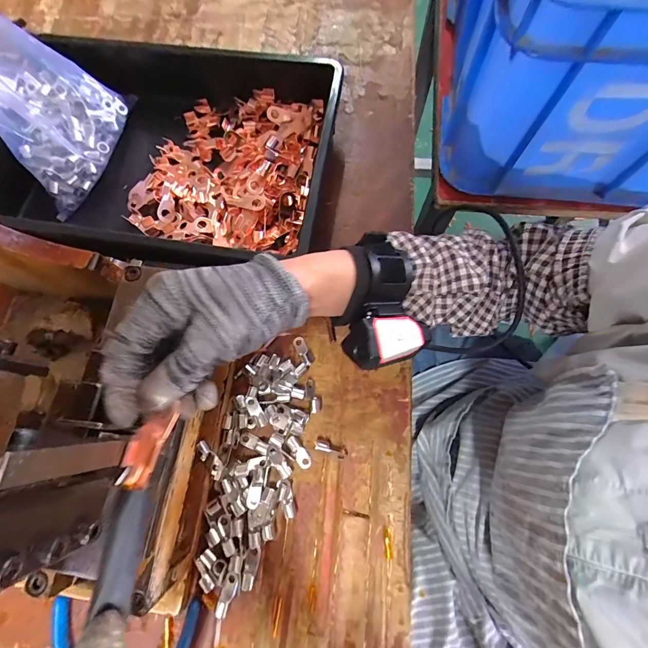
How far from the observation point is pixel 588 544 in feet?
0.59

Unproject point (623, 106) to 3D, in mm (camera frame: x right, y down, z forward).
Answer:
(250, -182, 281)

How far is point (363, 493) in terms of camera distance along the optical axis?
30.8 cm

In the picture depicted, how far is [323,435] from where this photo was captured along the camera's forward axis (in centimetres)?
32.2

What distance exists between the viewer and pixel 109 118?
0.39 m

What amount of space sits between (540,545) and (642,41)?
32.6cm

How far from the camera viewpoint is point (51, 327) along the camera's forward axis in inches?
13.63

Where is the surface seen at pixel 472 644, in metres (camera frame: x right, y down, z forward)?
(0.159, 0.343, 0.360)

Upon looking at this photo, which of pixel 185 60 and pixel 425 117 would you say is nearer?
pixel 185 60

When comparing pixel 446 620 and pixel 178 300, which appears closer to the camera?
pixel 178 300

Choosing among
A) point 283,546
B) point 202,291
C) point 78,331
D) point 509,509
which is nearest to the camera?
point 202,291

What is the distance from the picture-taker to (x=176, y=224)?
0.38 metres

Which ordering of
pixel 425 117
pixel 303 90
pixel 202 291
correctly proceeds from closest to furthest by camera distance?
pixel 202 291 < pixel 303 90 < pixel 425 117

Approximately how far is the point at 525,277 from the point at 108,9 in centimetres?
68.5

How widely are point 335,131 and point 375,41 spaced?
0.16 metres

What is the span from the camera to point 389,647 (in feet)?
0.90

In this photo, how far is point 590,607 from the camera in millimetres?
172

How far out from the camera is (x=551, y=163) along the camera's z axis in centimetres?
34.7

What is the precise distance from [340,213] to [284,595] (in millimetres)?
371

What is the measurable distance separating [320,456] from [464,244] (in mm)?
228

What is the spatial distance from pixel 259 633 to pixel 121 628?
171 millimetres

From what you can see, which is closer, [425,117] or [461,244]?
[461,244]

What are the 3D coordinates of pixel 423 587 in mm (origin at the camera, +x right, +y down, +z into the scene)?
(111, 296, 379)
